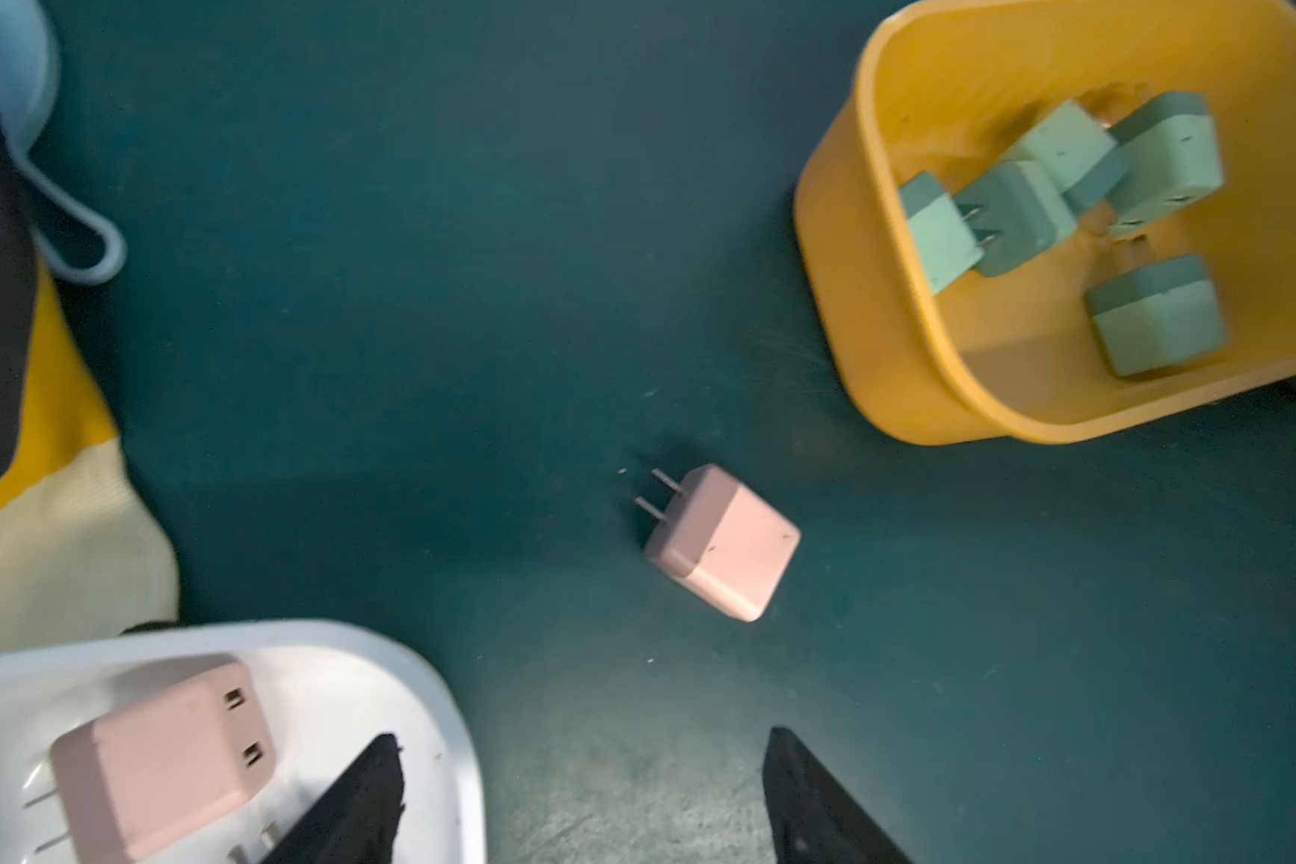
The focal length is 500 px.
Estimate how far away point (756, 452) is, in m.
0.217
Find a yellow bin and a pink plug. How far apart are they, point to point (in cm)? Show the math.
Yellow bin: pixel (943, 118), depth ≈ 23.6 cm
Pink plug: pixel (723, 541), depth ≈ 18.3 cm
Offset in the image plane ≈ 21.3 cm
Depth offset = 23.6 - 18.3 = 5.3 cm
Total distance = √(offset in the image plane² + depth offset²) = √(21.3² + 5.3²) = 21.9 cm
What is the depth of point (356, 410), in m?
0.195
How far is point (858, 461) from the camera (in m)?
0.223
